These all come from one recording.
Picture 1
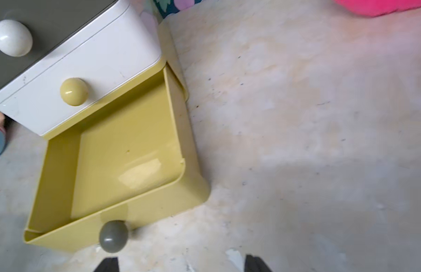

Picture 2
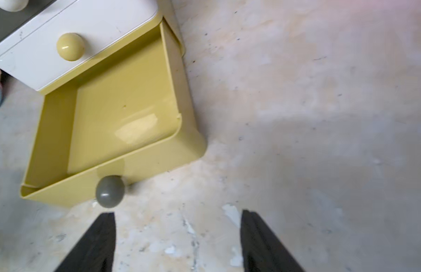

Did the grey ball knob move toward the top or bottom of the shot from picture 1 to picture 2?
top
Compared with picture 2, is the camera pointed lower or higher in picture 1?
higher
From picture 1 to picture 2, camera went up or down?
down
